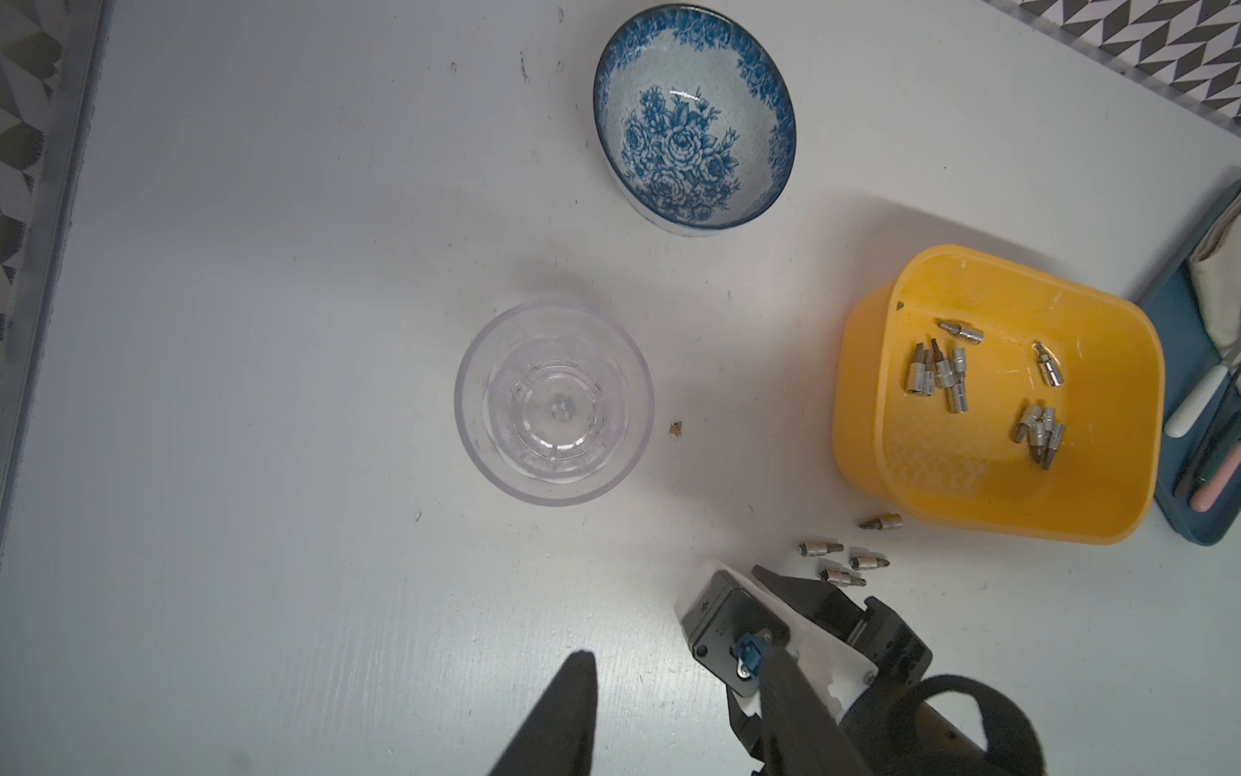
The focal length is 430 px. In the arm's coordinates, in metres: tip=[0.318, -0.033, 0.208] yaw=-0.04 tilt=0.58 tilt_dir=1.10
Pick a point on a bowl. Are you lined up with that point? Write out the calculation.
Bowl: pixel (695, 125)
Going straight down, the gripper lands at: (564, 505)
Error right in the image: about 0.082 m
Error up in the image: about 0.228 m
Image right, in the arm's axes = (cos(yaw), sin(yaw)) = (cos(-0.04), sin(-0.04)) = (0.999, -0.040)
Image up, in the arm's axes = (-sin(yaw), cos(yaw)) = (0.040, 0.999)
Move = error right * image right + error up * image up = 0.082 * (0.999, -0.040) + 0.228 * (0.040, 0.999) = (0.091, 0.224) m
Goal = tip + move = (0.318, -0.033) + (0.091, 0.224) = (0.409, 0.191) m
Distance to move = sqrt(0.091^2 + 0.224^2) = 0.242 m
Lined up (within 0.02 m)? 0.242 >= 0.02, so no
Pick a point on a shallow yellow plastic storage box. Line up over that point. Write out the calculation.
Shallow yellow plastic storage box: pixel (941, 462)
Going straight down, the gripper lands at: (564, 505)
Error right in the image: about 0.296 m
Error up in the image: about 0.019 m
Image right, in the arm's axes = (cos(yaw), sin(yaw)) = (cos(-0.04), sin(-0.04)) = (0.999, -0.040)
Image up, in the arm's axes = (-sin(yaw), cos(yaw)) = (0.040, 0.999)
Move = error right * image right + error up * image up = 0.296 * (0.999, -0.040) + 0.019 * (0.040, 0.999) = (0.296, 0.007) m
Goal = tip + move = (0.318, -0.033) + (0.296, 0.007) = (0.614, -0.026) m
Distance to move = sqrt(0.296^2 + 0.007^2) = 0.296 m
Already lined up (within 0.02 m)? 0.296 >= 0.02, so no
